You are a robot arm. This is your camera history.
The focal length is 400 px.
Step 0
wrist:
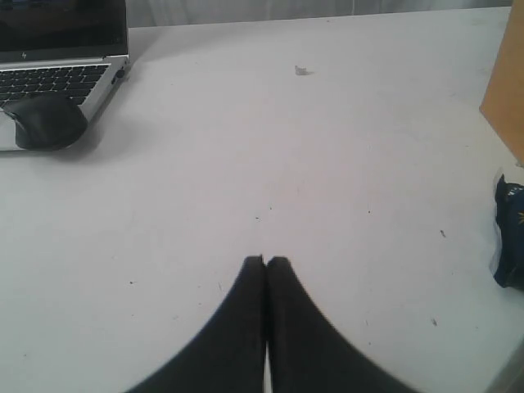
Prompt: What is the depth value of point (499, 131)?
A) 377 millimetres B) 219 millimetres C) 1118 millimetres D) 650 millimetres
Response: A)

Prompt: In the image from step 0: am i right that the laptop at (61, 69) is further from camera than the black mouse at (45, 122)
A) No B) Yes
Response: B)

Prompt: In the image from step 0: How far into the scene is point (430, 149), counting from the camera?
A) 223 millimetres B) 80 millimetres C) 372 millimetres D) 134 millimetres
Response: C)

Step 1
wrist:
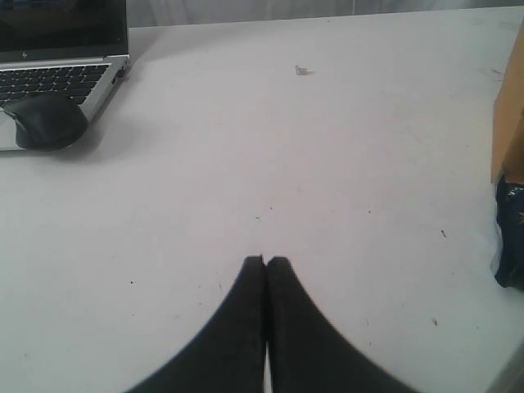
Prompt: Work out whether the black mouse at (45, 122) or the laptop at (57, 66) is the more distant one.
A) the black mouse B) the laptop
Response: B)

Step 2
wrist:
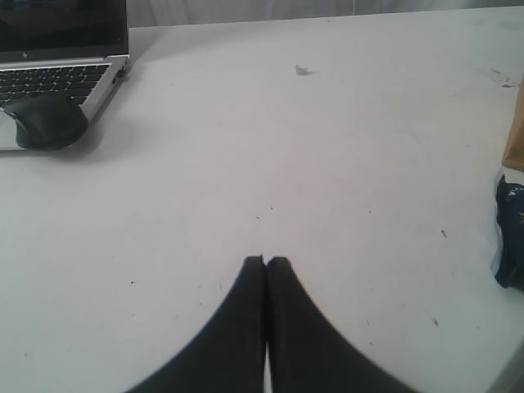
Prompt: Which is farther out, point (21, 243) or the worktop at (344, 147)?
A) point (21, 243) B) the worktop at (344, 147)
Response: B)

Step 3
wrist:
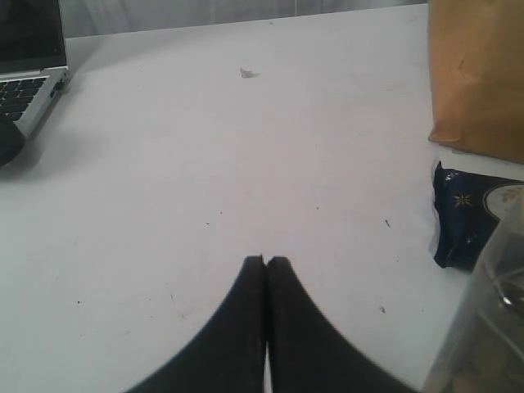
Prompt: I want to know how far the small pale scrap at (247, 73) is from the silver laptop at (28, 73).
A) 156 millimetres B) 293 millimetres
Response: B)

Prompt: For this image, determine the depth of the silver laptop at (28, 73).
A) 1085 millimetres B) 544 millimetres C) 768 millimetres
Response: B)

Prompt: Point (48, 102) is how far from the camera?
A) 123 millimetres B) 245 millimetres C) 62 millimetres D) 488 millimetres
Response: D)

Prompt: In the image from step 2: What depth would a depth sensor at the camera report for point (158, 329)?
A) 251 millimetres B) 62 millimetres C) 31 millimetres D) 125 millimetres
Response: A)

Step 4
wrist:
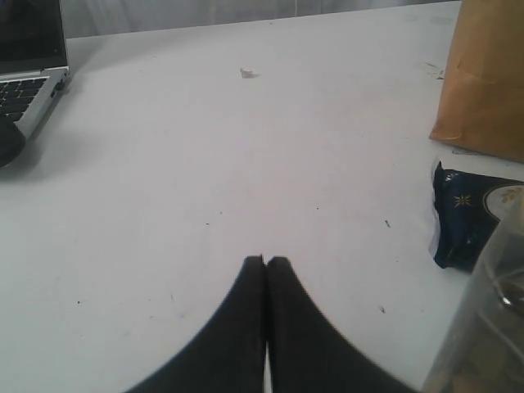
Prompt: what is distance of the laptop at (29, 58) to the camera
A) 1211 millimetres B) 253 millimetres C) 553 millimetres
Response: C)

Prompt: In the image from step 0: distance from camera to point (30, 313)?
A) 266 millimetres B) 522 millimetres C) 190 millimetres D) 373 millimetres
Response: A)

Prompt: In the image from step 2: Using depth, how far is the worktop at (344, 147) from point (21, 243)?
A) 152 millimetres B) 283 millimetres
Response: B)

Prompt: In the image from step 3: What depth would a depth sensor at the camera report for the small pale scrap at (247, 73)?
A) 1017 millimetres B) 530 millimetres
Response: B)

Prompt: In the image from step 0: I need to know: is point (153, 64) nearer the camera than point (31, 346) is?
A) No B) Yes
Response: A)

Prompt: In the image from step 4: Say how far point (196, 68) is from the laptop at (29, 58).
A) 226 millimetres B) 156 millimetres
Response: A)

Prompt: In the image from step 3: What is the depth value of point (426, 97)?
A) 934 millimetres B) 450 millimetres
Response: B)

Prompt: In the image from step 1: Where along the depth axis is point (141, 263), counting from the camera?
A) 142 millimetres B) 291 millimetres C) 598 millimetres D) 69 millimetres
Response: B)

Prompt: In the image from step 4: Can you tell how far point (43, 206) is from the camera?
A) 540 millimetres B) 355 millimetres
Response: B)

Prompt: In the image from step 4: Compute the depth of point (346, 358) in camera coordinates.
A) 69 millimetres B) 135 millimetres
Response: A)

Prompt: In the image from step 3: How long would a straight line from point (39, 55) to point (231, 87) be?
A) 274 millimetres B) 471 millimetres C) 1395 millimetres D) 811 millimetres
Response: A)

